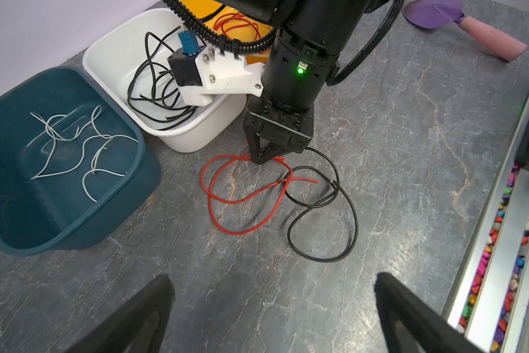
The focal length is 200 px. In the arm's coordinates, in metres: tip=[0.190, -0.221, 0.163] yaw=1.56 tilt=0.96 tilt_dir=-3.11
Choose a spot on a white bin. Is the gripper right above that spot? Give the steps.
White bin: pixel (115, 56)
Going straight down, the gripper lands at: (276, 288)
Offset right in the picture ≈ -0.260 m
Offset up in the picture ≈ 0.322 m
Picture right, in the arm's axes = (cos(yaw), sin(yaw)) = (cos(1.56), sin(1.56)) = (0.011, 1.000)
Picture up, in the arm's axes = (-sin(yaw), cos(yaw)) = (-1.000, 0.011)
Move = offset right × picture right + offset up × picture up = -0.260 × (0.011, 1.000) + 0.322 × (-1.000, 0.011) = (-0.325, -0.256) m
Target = tip + move = (0.190, -0.221) + (-0.325, -0.256) = (-0.135, -0.477) m
Length of the move = √((-0.325)² + (-0.256)²) = 0.414 m
Lined up (within 0.02 m)? 0.414 ≥ 0.02, so no
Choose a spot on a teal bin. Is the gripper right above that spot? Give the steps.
Teal bin: pixel (40, 214)
Going straight down, the gripper lands at: (276, 288)
Offset right in the picture ≈ -0.299 m
Offset up in the picture ≈ 0.081 m
Picture right, in the arm's axes = (cos(yaw), sin(yaw)) = (cos(1.56), sin(1.56)) = (0.011, 1.000)
Picture up, in the arm's axes = (-sin(yaw), cos(yaw)) = (-1.000, 0.011)
Move = offset right × picture right + offset up × picture up = -0.299 × (0.011, 1.000) + 0.081 × (-1.000, 0.011) = (-0.084, -0.298) m
Target = tip + move = (0.190, -0.221) + (-0.084, -0.298) = (0.106, -0.519) m
Length of the move = √((-0.084)² + (-0.298)²) = 0.310 m
Lined up (within 0.02 m)? 0.310 ≥ 0.02, so no
